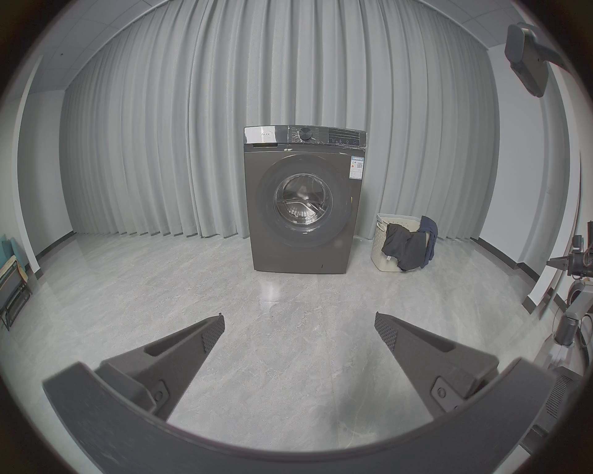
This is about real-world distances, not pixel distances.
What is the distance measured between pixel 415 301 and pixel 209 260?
1.417 m

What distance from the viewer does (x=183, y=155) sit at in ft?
3.731

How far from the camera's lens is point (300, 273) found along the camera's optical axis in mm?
1010

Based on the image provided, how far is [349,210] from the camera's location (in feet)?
2.542

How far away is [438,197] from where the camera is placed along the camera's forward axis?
1320 mm

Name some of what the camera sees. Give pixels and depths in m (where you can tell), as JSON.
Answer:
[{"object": "washing machine", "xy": [302, 197], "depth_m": 0.806}, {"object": "basket", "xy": [378, 252]}]

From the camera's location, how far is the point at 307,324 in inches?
27.20

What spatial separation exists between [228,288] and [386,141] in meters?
1.584

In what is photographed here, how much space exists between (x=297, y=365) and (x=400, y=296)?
70.6cm

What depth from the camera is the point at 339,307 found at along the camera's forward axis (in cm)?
78.1

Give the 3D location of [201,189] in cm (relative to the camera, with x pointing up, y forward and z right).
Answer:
(41.8, 125.8, -83.3)

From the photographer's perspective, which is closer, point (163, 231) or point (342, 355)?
point (342, 355)

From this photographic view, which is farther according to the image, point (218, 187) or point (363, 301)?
point (218, 187)

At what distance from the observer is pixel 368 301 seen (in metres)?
0.807

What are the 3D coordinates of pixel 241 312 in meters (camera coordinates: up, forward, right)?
(-0.378, 0.736, -0.273)

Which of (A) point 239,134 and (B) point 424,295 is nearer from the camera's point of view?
(B) point 424,295

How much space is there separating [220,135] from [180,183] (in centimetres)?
56.3

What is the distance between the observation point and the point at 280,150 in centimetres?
70.0
